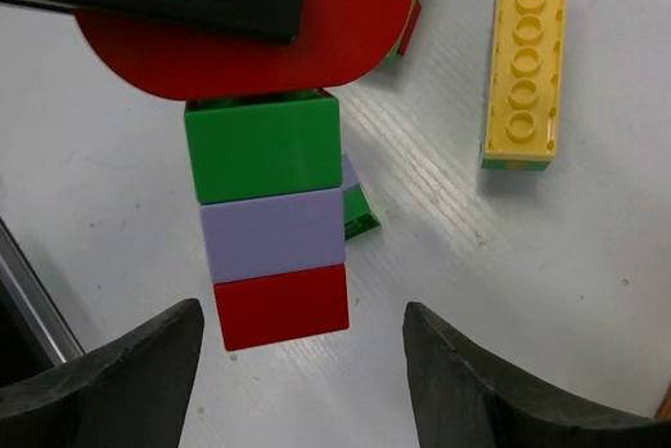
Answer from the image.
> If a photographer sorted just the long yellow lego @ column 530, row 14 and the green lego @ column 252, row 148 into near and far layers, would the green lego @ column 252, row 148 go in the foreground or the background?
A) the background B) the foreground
B) the foreground
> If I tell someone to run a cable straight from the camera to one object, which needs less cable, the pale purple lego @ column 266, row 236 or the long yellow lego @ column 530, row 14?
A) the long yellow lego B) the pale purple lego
B) the pale purple lego
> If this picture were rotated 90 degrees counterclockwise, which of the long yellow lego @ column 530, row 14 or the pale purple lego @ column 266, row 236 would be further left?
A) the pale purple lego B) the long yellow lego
B) the long yellow lego
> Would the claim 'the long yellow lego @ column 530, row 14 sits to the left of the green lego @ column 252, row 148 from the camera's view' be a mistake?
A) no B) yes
B) yes
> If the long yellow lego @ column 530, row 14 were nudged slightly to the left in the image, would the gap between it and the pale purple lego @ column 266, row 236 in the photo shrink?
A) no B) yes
B) yes
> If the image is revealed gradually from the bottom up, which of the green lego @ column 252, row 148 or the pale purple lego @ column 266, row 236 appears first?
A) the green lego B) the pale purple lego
B) the pale purple lego
